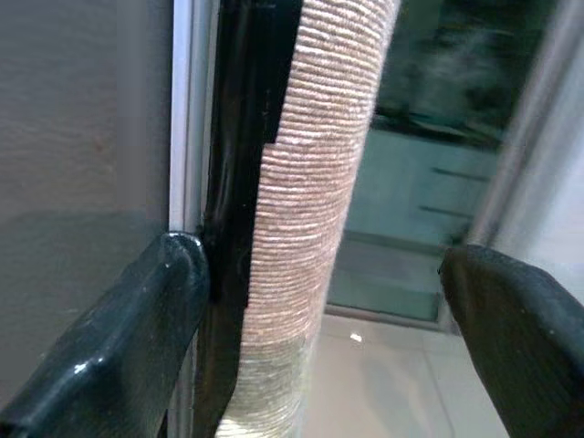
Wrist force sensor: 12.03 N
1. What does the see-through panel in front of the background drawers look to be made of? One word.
Glass
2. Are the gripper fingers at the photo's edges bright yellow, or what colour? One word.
Black
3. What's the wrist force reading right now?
12.03 N
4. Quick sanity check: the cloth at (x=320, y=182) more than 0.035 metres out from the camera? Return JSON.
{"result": true}
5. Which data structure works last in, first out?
A stack
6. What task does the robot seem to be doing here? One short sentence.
It seems to be reaching to grip an upright handle, probably to open a door.
